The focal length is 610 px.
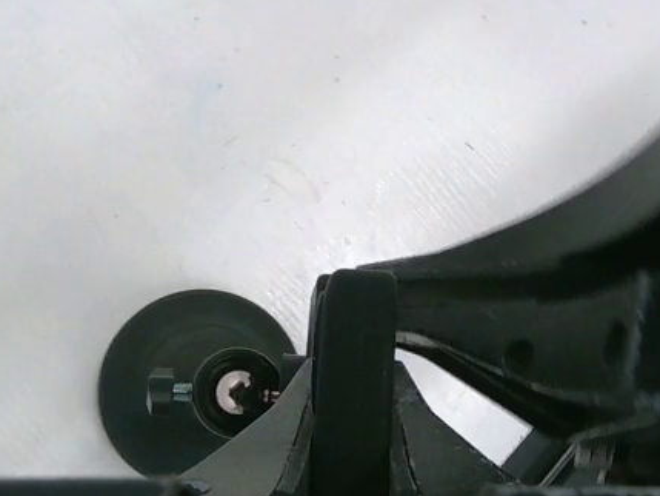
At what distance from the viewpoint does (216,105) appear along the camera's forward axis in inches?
14.31

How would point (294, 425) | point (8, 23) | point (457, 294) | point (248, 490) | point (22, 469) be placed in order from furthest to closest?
1. point (8, 23)
2. point (22, 469)
3. point (457, 294)
4. point (294, 425)
5. point (248, 490)

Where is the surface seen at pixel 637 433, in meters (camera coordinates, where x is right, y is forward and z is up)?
(0.060, 0.111, -0.036)

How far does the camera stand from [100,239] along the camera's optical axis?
337mm

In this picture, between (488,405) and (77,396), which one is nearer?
(77,396)

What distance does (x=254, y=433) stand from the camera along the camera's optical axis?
0.313ft

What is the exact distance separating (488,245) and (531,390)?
43mm

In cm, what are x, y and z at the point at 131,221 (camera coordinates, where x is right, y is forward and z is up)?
(-11.0, 34.2, 1.4)

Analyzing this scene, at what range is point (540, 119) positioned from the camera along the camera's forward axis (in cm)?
40.4

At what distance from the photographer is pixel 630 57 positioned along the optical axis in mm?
427

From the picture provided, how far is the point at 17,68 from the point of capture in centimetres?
34.6

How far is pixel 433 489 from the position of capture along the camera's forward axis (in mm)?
71

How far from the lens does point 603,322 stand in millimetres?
118

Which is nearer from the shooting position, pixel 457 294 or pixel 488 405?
pixel 457 294

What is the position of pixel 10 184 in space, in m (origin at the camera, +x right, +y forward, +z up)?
(-0.171, 0.334, 0.034)

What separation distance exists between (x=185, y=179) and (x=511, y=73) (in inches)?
8.81

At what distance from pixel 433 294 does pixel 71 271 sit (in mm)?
236

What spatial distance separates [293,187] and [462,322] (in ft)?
0.731

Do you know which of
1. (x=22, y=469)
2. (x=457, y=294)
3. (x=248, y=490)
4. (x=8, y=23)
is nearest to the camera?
(x=248, y=490)

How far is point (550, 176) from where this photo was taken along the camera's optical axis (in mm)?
398

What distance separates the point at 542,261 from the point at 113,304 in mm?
255

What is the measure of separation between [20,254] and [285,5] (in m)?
0.212
